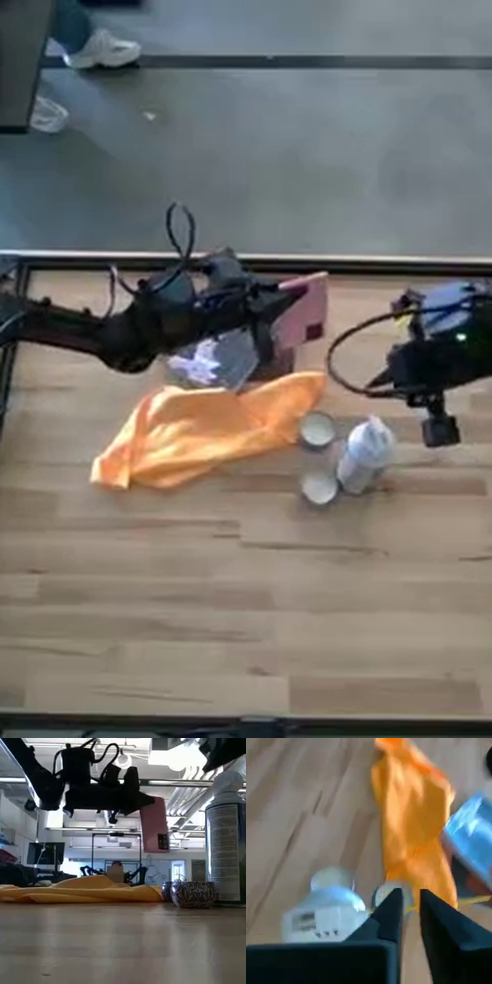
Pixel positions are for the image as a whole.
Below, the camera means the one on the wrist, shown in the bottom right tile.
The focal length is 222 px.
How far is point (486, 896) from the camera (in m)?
0.38
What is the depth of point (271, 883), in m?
0.33
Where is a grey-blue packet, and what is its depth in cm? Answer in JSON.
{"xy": [484, 834], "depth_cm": 42.0}
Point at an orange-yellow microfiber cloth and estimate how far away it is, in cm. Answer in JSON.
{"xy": [412, 814], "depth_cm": 40.4}
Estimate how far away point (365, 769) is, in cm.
44.1
